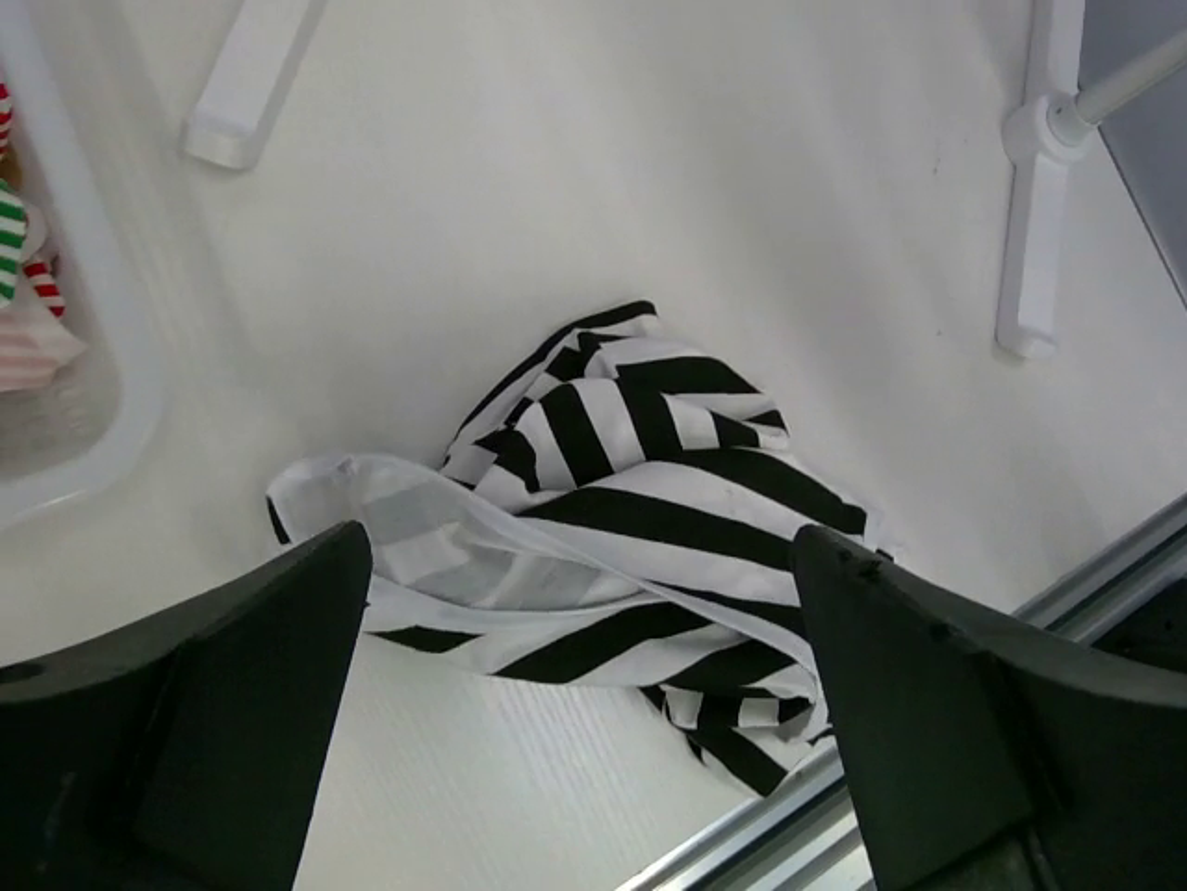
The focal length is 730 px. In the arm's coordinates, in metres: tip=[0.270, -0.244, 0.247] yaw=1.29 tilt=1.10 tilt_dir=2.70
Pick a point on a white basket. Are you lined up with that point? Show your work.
White basket: pixel (71, 418)
Going straight down, the gripper lands at: (459, 576)
Error right in the picture ≈ -0.176 m
Error up in the picture ≈ 0.067 m
Picture right, in the arm's axes = (cos(yaw), sin(yaw)) = (cos(1.29), sin(1.29)) = (0.277, 0.961)
Picture up, in the arm's axes = (-sin(yaw), cos(yaw)) = (-0.961, 0.277)
Move = error right × picture right + error up × picture up = -0.176 × (0.277, 0.961) + 0.067 × (-0.961, 0.277) = (-0.113, -0.151) m
Goal = tip + move = (0.270, -0.244) + (-0.113, -0.151) = (0.157, -0.395) m
Distance to move = √((-0.113)² + (-0.151)²) = 0.189 m
Lined up (within 0.02 m)? 0.189 ≥ 0.02, so no
